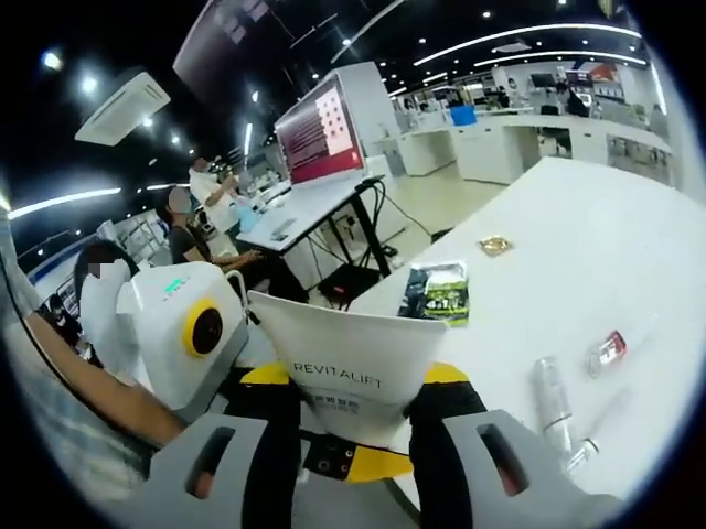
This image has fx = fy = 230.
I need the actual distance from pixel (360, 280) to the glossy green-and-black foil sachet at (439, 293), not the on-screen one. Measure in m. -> Measured point to point, pixel (360, 280) and the glossy green-and-black foil sachet at (439, 293) are 1.259m apart.
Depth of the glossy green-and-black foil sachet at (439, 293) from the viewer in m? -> The camera is separated from the glossy green-and-black foil sachet at (439, 293) by 0.374m.
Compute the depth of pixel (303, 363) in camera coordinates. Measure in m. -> Pixel (303, 363) lies at roughly 0.073m from the camera.
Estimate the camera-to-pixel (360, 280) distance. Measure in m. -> From the viewpoint of this photo, pixel (360, 280) is 1.626m away.
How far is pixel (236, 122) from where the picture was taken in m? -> The z-distance from the camera to pixel (236, 122) is 3.798m.
